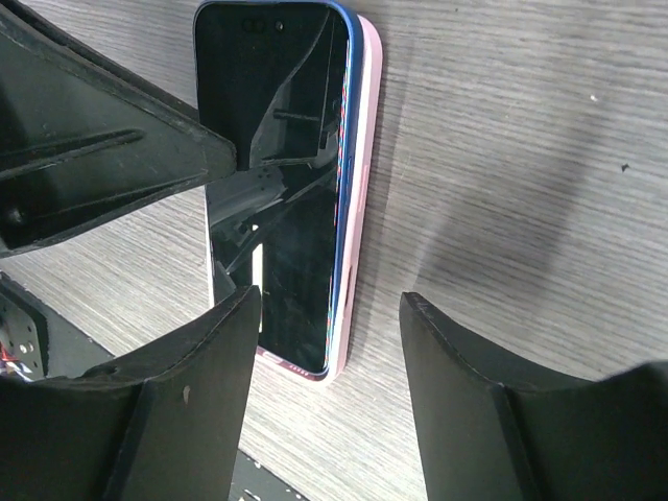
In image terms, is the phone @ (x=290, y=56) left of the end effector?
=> Yes
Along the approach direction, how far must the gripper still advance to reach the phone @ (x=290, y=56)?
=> Around 0.051 m to go.
